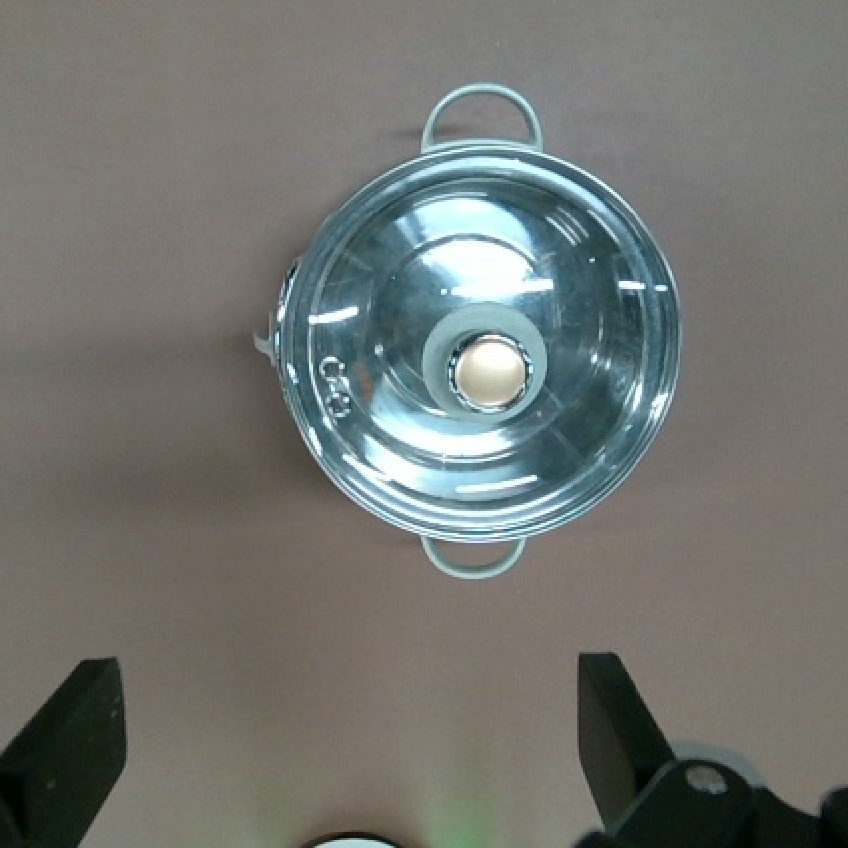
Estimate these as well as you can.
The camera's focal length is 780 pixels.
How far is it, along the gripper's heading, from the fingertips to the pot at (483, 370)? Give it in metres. Looks like 0.253 m.
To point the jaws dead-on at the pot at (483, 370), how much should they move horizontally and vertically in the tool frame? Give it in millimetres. The gripper should go 57 mm right and 40 mm up.
